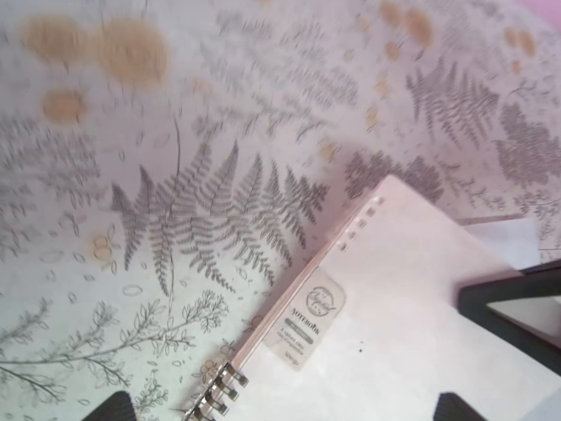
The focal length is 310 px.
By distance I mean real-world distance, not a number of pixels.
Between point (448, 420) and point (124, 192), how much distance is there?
189 mm

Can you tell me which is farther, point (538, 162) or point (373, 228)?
point (538, 162)

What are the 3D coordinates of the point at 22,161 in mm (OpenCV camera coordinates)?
(-140, -25, 174)

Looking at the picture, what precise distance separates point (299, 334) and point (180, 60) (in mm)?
189

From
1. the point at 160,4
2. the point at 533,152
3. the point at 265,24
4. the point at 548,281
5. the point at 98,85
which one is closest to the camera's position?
the point at 548,281

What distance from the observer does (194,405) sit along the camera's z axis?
184 millimetres

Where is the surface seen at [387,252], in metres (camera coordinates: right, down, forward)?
(0.068, 0.026, 0.191)

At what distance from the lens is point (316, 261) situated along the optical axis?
7.85 inches

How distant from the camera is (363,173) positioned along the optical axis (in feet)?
0.86

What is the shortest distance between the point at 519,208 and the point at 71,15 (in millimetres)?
437

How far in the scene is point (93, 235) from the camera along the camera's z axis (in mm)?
180

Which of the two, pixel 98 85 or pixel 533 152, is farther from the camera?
pixel 533 152

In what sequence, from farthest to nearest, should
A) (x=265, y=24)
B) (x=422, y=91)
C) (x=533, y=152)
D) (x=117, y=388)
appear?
(x=533, y=152) > (x=422, y=91) > (x=265, y=24) > (x=117, y=388)

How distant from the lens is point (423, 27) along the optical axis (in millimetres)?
324

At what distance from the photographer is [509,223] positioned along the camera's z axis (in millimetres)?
322

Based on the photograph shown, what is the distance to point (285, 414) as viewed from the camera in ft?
0.61

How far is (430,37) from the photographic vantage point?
0.33 metres

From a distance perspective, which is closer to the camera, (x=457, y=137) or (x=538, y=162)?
(x=457, y=137)

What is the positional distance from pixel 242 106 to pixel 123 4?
0.09 meters

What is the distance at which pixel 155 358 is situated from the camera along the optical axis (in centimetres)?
18.1

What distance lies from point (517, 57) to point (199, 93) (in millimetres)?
408

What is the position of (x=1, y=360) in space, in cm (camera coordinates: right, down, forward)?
(-14.0, 7.1, 15.6)

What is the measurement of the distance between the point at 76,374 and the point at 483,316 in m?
0.23
